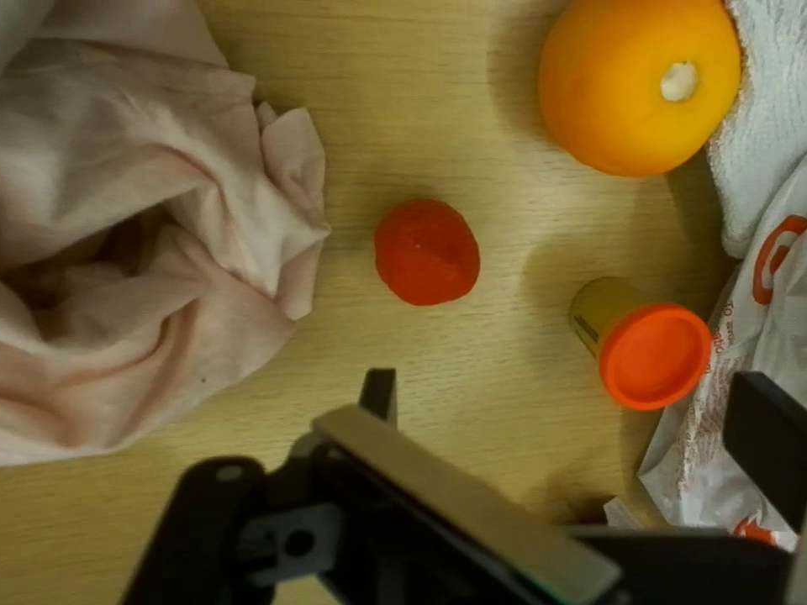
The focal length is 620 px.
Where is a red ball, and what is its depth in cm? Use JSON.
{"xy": [428, 252], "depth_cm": 23.9}
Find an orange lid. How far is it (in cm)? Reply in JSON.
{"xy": [655, 358], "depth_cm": 27.8}
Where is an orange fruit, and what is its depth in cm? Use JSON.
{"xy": [638, 84], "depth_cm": 21.0}
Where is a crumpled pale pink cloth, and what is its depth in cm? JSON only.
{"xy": [159, 293], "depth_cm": 20.8}
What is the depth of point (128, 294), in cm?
20.2
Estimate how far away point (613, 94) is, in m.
0.21
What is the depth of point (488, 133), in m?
0.27
